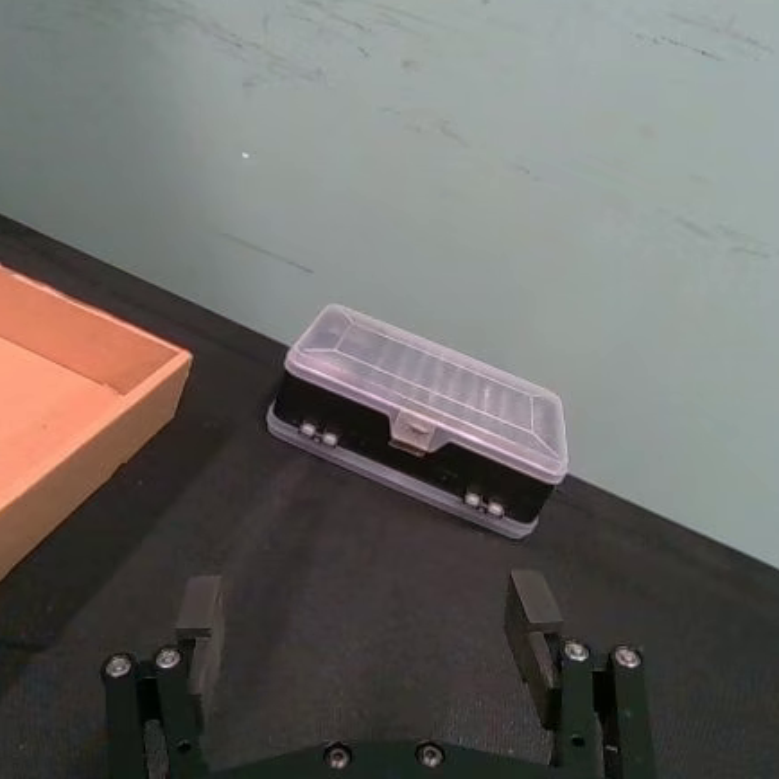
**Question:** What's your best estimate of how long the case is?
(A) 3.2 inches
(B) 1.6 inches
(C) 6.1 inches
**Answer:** C

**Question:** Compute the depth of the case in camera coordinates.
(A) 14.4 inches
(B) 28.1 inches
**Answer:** A

